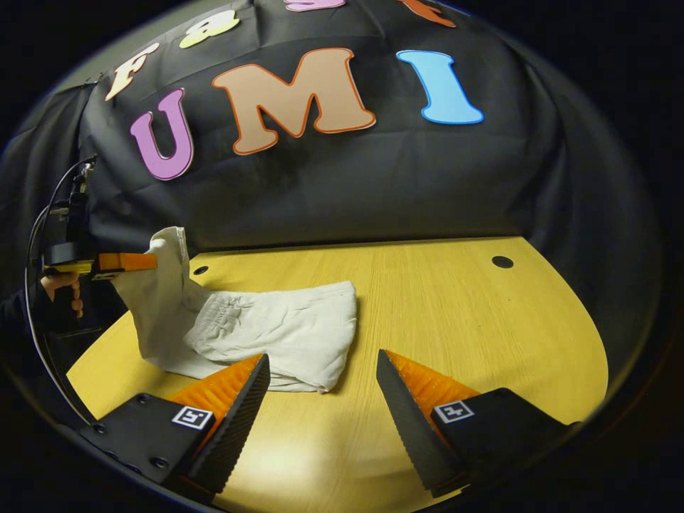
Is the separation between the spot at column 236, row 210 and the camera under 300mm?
no
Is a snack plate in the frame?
no
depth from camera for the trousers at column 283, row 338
It's roughly 318mm from the lens.
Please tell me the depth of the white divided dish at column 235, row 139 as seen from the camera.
I don't see any white divided dish in this image.
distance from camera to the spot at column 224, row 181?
Roughly 541mm from the viewpoint.
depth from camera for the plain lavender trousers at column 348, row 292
This photo doesn't show any plain lavender trousers.
